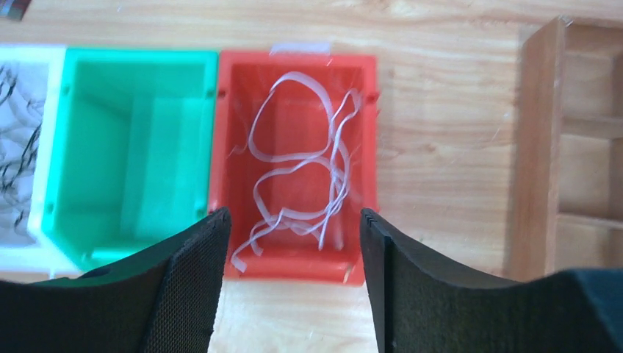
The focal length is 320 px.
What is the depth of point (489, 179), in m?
0.301
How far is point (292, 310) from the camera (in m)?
0.293
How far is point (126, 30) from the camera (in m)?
0.330
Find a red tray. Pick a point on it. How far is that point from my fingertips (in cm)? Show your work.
Where the fingertips would meet: pixel (295, 216), depth: about 14.9 cm
Red tray: pixel (291, 130), depth: about 30.9 cm
Ahead = object depth - fingertip depth = 30.9 - 14.9 = 16.0 cm
Right of the fingertips: about -1.1 cm
Down from the fingertips: about -6.3 cm
Straight-line distance = sqrt(ahead^2 + right^2 + down^2) = sqrt(16.0^2 + (-1.1)^2 + (-6.3)^2) = 17.2 cm
